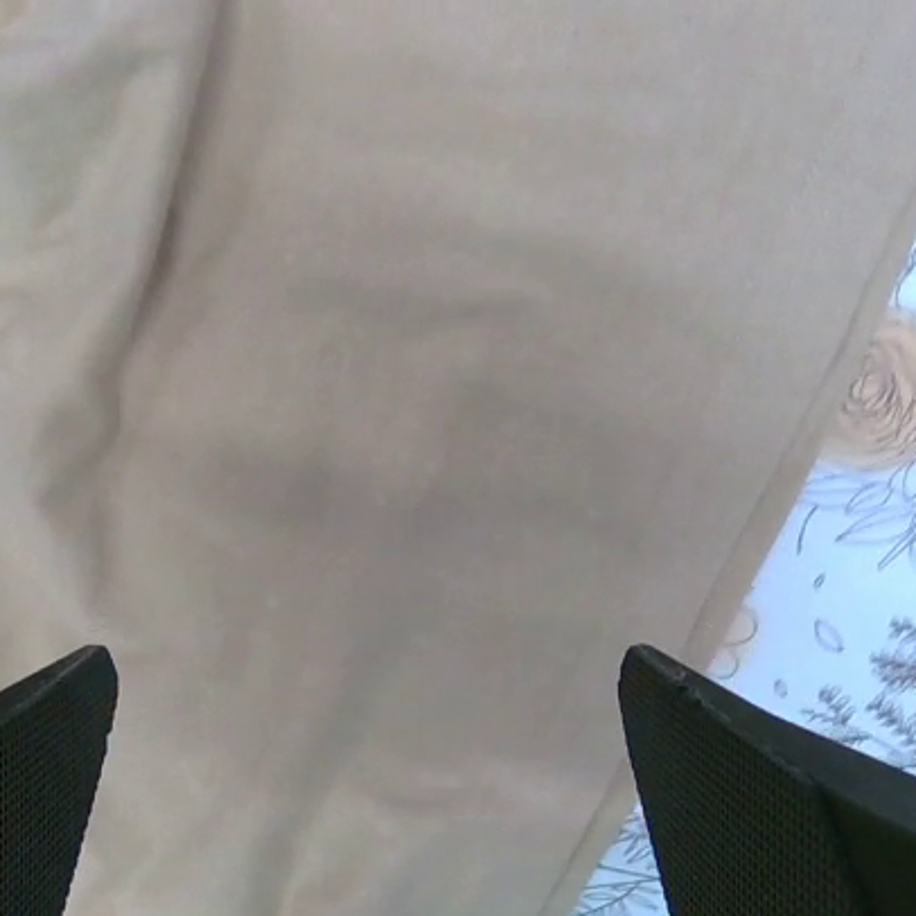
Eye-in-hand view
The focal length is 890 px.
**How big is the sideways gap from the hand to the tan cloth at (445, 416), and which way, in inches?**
right by 0.8 in

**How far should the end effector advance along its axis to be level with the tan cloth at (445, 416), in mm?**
about 88 mm

